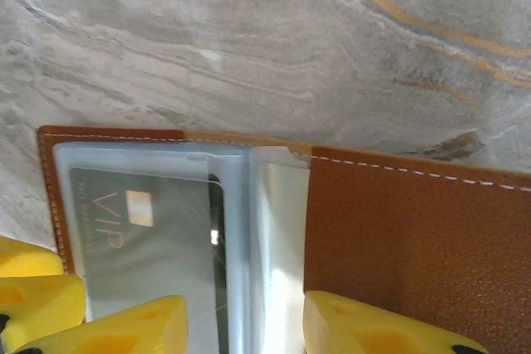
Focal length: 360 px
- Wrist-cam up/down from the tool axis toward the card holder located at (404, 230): Up.
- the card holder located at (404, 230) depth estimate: 8.5 cm.
